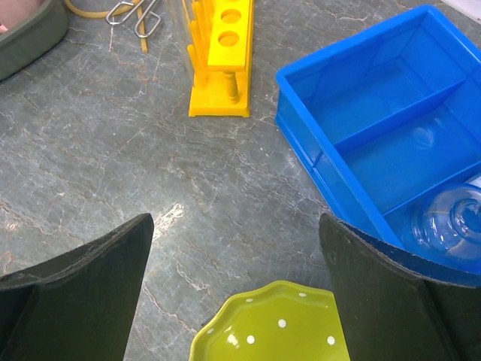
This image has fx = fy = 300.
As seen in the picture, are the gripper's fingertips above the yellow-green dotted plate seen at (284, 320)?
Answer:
Yes
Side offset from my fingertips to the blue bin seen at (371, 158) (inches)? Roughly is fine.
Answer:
6 in right
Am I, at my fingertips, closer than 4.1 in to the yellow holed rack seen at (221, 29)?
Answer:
No
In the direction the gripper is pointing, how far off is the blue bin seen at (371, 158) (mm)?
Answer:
165 mm
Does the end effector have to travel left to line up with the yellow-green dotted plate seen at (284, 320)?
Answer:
No
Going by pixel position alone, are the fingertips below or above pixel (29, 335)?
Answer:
Above
